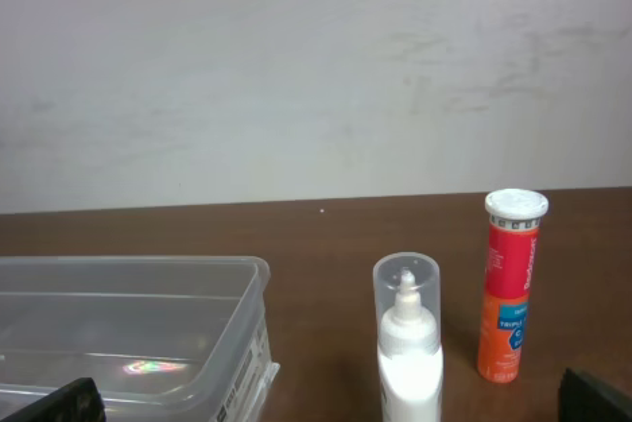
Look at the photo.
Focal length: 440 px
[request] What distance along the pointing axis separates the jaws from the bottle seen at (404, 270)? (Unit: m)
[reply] ~0.109m.
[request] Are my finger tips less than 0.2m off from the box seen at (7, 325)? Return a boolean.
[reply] False
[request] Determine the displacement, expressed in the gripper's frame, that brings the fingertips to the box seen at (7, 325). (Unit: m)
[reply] 0.281m left, 0.164m down, 0.254m forward.
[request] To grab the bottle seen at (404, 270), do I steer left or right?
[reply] Right.
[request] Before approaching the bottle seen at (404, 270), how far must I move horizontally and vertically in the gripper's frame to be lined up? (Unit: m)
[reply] 0.042m right, 0.026m down.
